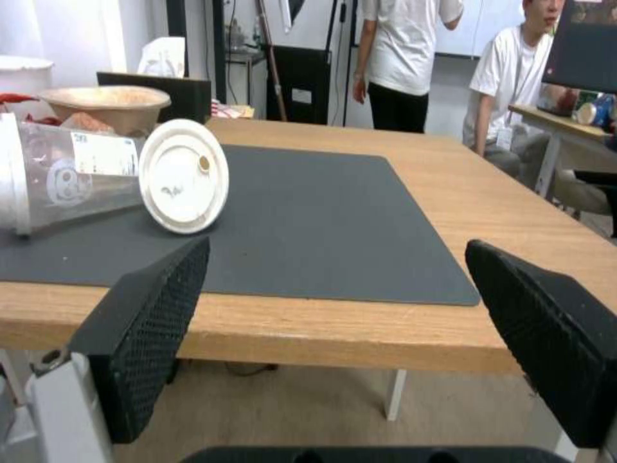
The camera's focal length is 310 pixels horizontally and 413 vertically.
Along the depth axis, point [461, 108] lies beyond point [153, 102] by 235.4 cm.
Of point [312, 182] and point [513, 437], the lower depth value goes to point [312, 182].
Measured from the camera, point [324, 429] is 100.9 cm away.
